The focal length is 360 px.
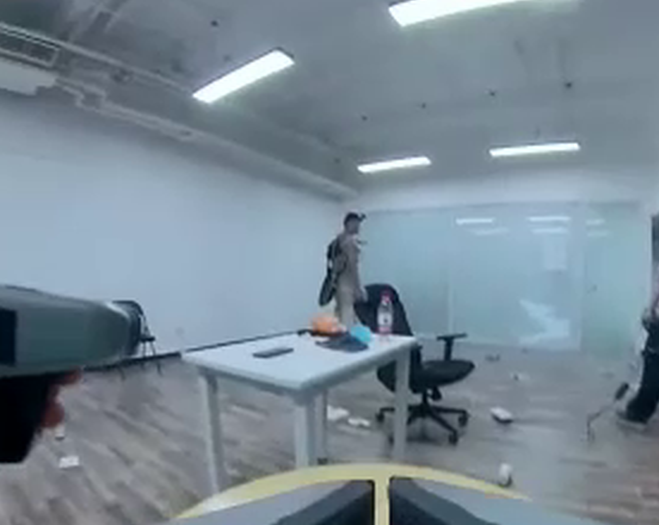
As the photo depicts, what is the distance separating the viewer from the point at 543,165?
530.8 cm

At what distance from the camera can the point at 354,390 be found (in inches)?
127.63

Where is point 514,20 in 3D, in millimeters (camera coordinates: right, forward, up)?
(1798, 3075, 2557)

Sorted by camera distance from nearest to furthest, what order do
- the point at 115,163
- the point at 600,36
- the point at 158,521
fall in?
1. the point at 158,521
2. the point at 600,36
3. the point at 115,163

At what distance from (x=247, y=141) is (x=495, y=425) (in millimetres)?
4675

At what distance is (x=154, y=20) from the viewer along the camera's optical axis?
3.35m

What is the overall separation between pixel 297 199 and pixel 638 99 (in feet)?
18.35

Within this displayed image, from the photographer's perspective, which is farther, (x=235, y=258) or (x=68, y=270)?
(x=235, y=258)

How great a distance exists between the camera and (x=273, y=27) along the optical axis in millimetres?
3600

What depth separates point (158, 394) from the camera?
10.145 feet

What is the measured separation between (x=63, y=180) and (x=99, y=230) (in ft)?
2.24

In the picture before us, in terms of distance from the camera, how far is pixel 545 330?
501.1 cm

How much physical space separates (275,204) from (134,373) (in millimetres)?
3396

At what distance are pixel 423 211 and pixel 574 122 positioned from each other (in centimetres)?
302.2

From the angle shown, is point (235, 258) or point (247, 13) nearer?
point (247, 13)

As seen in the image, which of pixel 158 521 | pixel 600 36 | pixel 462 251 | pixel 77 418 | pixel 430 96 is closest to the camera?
pixel 158 521

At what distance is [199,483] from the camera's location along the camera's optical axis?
170.4cm

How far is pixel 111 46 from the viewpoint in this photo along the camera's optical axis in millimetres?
3616

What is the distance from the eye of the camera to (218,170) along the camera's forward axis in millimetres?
5184

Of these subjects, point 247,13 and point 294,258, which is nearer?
point 247,13

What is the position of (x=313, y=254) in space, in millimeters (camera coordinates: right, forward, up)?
(-290, 6645, 156)

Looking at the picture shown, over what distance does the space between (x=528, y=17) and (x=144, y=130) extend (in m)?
4.56

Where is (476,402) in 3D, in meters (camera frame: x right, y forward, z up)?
(1.276, 2.828, -1.226)
